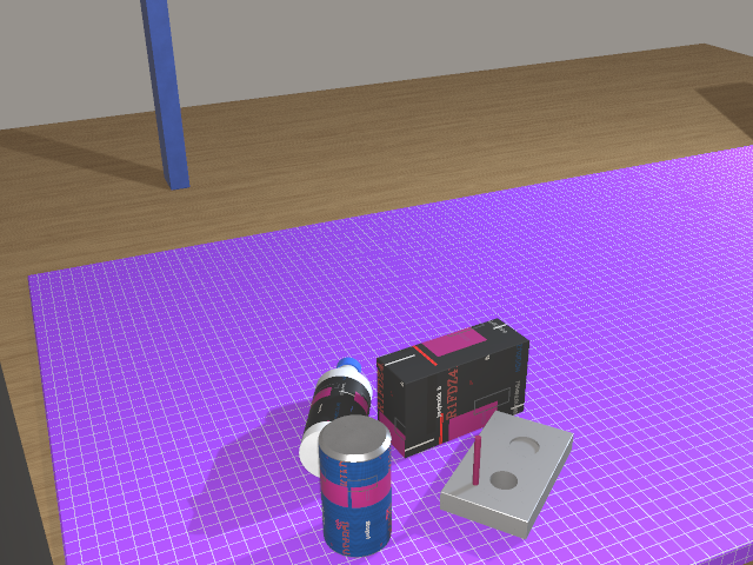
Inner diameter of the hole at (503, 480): 28 mm
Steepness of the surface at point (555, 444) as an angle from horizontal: 0 degrees
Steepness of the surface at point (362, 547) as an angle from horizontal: 90 degrees
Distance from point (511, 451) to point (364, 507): 203 mm
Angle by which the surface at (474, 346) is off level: 0 degrees
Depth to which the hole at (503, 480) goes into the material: 21 mm
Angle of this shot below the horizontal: 28 degrees
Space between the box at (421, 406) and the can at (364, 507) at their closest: 89 mm
